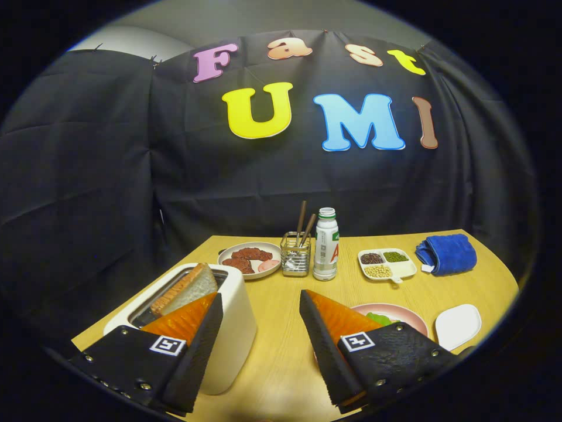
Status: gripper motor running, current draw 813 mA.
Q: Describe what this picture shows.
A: A two-fingered gripper with orange pads reaches over a wooden table holding a toaster, plates of food, a bottle and a folded cloth, with colourful letters on a black curtain behind.
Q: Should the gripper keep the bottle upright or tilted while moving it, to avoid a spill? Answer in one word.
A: Upright
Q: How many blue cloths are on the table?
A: There is one blue cloth on the table.
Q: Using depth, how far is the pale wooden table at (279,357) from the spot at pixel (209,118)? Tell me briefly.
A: 98.0cm
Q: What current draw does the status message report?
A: The reported current draw is 813 mA.
